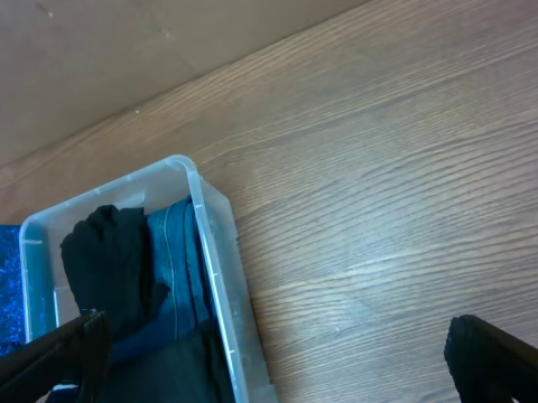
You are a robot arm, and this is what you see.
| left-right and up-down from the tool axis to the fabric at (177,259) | Left: 13.3 cm / down: 19.6 cm |
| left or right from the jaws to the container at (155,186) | Left |
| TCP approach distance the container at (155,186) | 36.4 cm |
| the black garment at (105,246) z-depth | 46.3 cm |
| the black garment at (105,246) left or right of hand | Left |
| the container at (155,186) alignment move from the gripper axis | Left: 16.2 cm / down: 10.9 cm |
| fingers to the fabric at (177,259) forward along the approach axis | 32.6 cm |
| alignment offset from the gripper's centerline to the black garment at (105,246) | Left: 22.2 cm / down: 17.5 cm |
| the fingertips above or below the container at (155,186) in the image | Below |
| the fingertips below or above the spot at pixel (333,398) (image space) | Above |
